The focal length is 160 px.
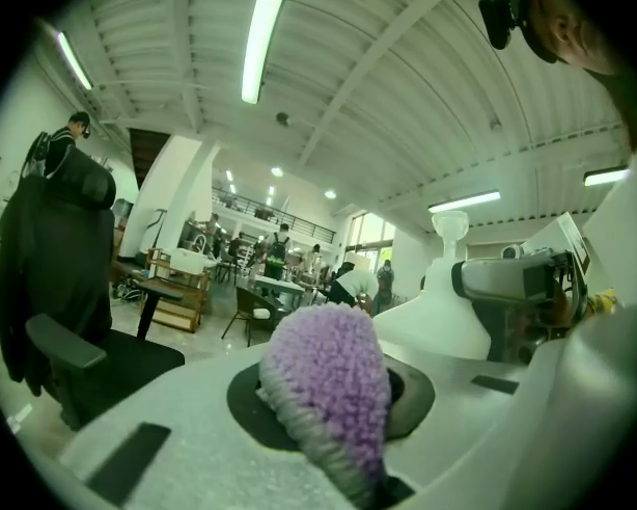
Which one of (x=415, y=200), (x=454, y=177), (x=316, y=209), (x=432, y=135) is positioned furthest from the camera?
(x=316, y=209)

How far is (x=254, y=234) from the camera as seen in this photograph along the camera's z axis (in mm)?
5463

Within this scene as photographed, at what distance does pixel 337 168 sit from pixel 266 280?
2.31 metres

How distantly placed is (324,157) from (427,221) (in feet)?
9.83

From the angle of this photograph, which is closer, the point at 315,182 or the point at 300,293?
the point at 300,293

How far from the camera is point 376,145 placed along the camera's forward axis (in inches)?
76.03

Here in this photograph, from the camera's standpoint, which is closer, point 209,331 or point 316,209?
point 209,331

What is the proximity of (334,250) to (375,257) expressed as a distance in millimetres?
1602

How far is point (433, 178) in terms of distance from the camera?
82.46 inches

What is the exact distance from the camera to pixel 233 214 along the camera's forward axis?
5212 millimetres

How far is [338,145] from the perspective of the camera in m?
2.13

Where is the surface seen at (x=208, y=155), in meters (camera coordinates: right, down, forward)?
(-1.760, -1.589, 1.973)

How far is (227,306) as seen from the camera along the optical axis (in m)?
2.15

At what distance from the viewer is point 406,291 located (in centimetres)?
431.5

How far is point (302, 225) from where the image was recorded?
5.30 metres

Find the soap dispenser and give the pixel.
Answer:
(447, 292)

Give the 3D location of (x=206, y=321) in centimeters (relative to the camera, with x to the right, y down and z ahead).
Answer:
(-151.0, 89.3, 178.1)

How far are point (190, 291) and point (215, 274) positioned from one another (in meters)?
1.99
